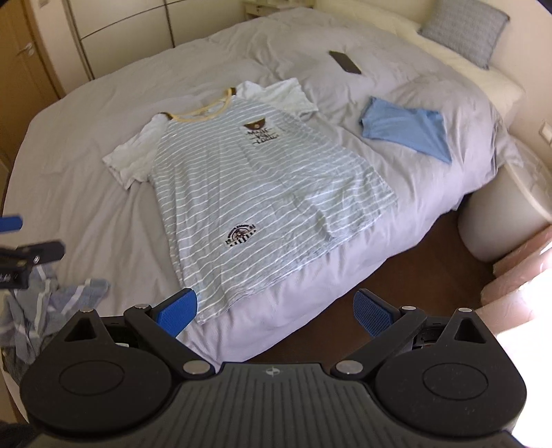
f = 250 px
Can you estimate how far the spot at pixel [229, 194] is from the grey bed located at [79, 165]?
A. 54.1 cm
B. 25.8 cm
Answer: A. 54.1 cm
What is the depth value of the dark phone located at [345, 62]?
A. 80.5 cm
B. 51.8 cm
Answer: A. 80.5 cm
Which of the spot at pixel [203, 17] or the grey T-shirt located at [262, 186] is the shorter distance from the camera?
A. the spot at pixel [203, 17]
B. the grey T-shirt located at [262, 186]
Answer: B. the grey T-shirt located at [262, 186]
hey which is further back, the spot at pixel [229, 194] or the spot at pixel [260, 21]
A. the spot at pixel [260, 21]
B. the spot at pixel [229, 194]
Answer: A. the spot at pixel [260, 21]
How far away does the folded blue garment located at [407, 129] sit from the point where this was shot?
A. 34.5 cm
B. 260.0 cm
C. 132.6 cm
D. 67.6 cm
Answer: D. 67.6 cm
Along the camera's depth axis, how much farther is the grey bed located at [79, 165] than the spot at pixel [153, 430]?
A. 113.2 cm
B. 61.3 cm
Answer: B. 61.3 cm
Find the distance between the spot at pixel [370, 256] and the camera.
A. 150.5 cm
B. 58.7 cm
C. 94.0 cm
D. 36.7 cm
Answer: B. 58.7 cm
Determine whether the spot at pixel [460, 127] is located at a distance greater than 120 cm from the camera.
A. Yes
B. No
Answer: B. No
